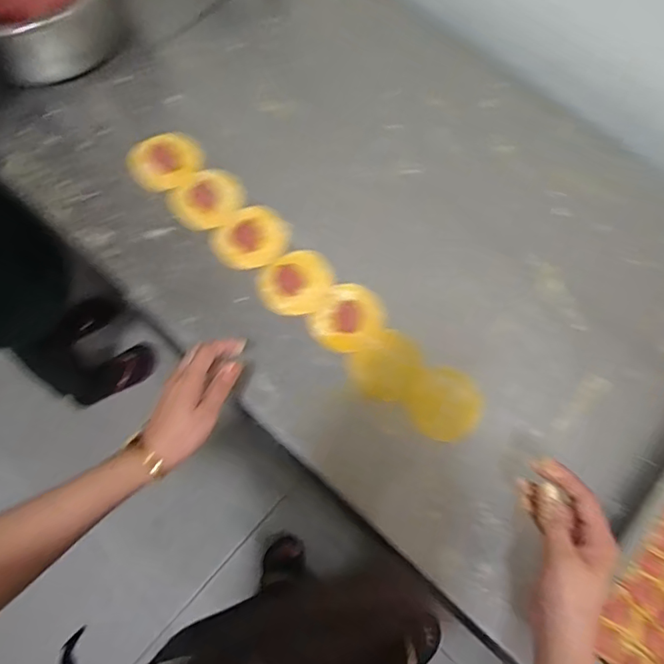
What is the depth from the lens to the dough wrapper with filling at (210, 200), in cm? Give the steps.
Edges: (179, 222), (235, 177)
Real size across the line of sight: about 9.0 cm
Size in pixels = sqrt((235 - 179)^2 + (222 - 177)^2) = 72 px
Focal length: about 520 px
Distance = focal length * real size / size in pixels = 520 * 9.0 / 72 = 65.0 cm
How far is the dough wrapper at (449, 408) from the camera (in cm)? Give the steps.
Edges: (406, 404), (483, 404)
Real size across the line of sight: about 8.8 cm
Size in pixels = 483 - 406 = 77 px
Distance = focal length * real size / size in pixels = 520 * 8.8 / 77 = 59.4 cm
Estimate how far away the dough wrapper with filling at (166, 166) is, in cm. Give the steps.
Edges: (133, 177), (198, 144)
Real size across the line of sight: about 9.7 cm
Size in pixels = sqrt((198 - 133)^2 + (177 - 144)^2) = 73 px
Distance = focal length * real size / size in pixels = 520 * 9.7 / 73 = 69.1 cm
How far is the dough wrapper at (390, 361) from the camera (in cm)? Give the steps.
Edges: (357, 387), (416, 346)
Real size across the line of sight: about 8.5 cm
Size in pixels = sqrt((416 - 357)^2 + (387 - 346)^2) = 72 px
Distance = focal length * real size / size in pixels = 520 * 8.5 / 72 = 61.4 cm
